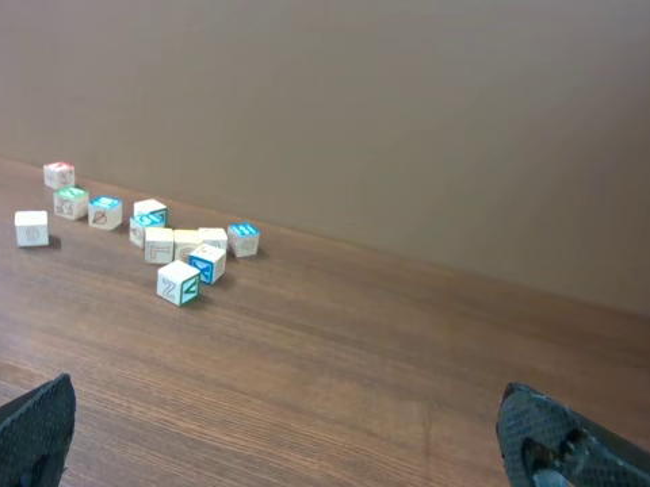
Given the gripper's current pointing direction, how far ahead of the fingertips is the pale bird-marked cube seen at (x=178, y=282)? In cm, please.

29.3 centimeters.

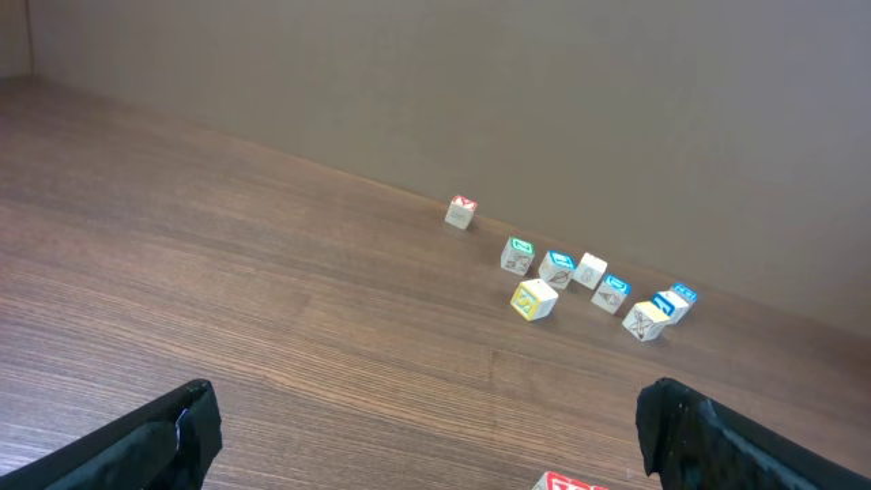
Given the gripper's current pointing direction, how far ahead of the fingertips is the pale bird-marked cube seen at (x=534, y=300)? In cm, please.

29.8 centimeters.

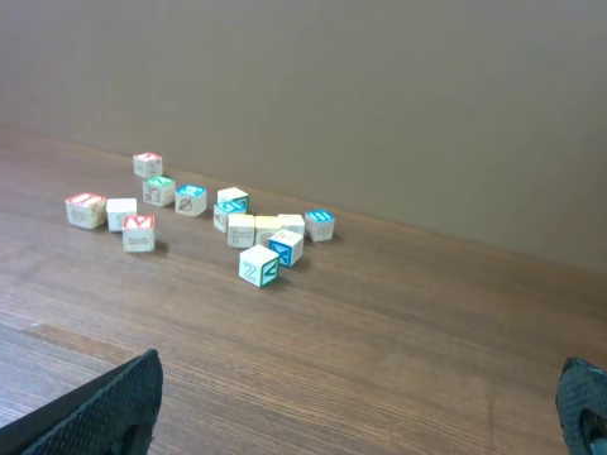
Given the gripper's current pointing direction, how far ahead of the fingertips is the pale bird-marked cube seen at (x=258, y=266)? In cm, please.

29.3 centimeters.

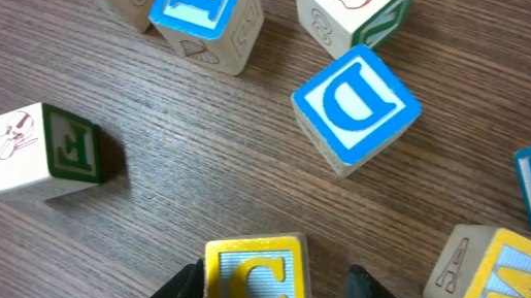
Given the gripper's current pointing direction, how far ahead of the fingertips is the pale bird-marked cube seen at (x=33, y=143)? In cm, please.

3.7 centimeters.

